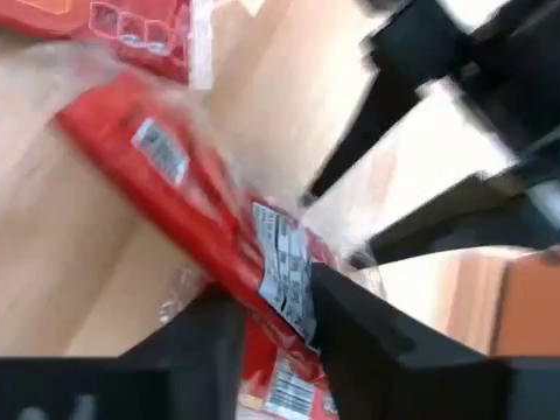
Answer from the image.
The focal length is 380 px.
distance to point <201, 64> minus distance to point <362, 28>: -9.3 cm
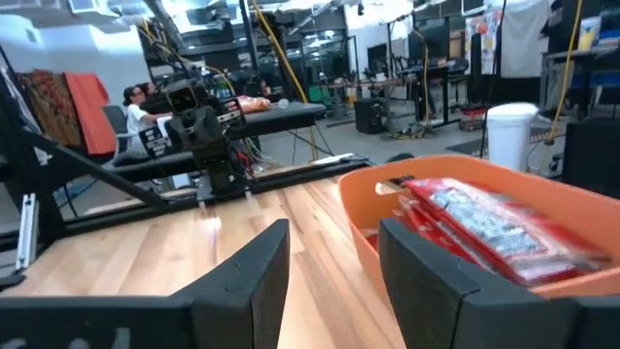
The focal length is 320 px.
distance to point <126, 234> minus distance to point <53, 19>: -365.9 cm
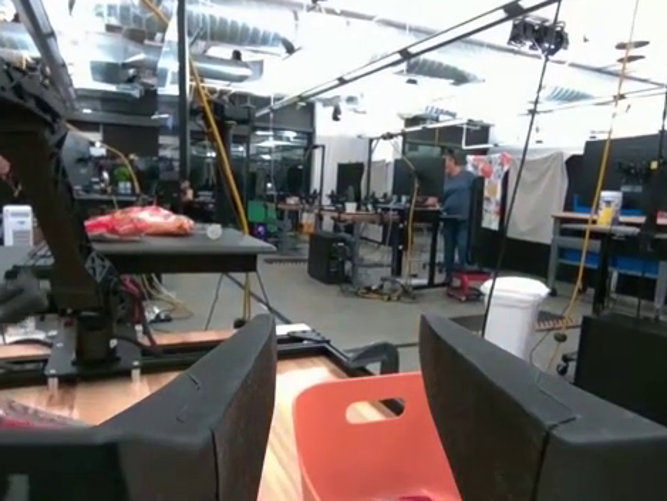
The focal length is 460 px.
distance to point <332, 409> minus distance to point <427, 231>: -448.0 cm
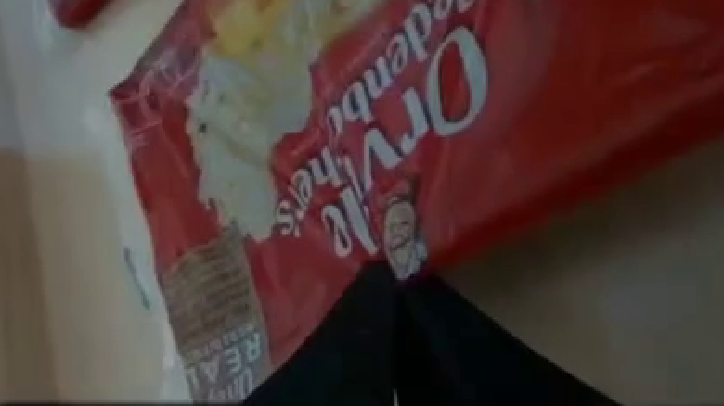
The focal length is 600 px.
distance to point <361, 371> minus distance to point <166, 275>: -8.1 cm
